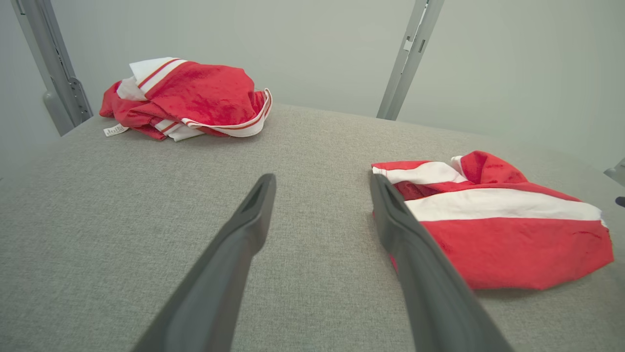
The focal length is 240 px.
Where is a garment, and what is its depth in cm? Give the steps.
Pixel: (183, 99)
Endpoints: (181, 139), (193, 62)
Apparent size = sqrt((193 - 181)^2 + (139 - 62)^2) = 78 px
Actual size: about 10.2 cm
Depth = focal length * actual size / apparent size = 240 * 10.2 / 78 = 31.4 cm
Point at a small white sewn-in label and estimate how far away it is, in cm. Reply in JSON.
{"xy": [115, 131], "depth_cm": 32.1}
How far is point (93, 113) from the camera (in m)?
0.77
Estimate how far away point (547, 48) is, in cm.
67.5
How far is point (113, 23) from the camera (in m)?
0.62
